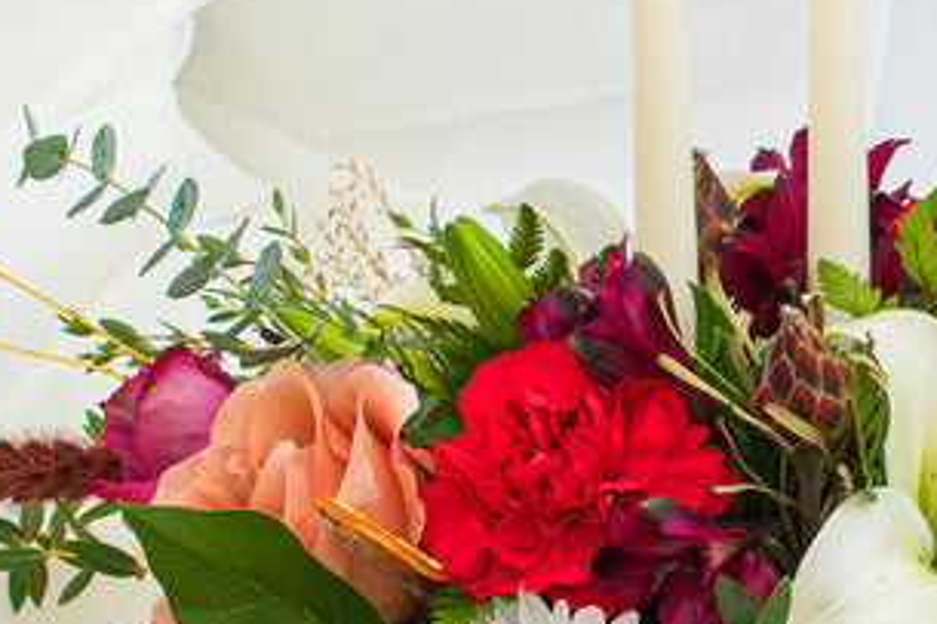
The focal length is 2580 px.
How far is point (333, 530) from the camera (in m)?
0.820
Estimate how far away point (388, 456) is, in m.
0.810
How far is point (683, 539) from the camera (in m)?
0.776
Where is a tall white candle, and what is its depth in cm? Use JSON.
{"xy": [658, 26], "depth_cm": 76.5}
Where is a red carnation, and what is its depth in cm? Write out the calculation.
Pixel: (557, 471)
Edges: (428, 530), (689, 416)
Apparent span = √((689 - 428)² + (530 - 416)²) = 285 px
Actual span ≈ 8.6 cm
Distance = focal length × actual span / apparent span = 2580 × 8.6 / 285 = 77.9 cm
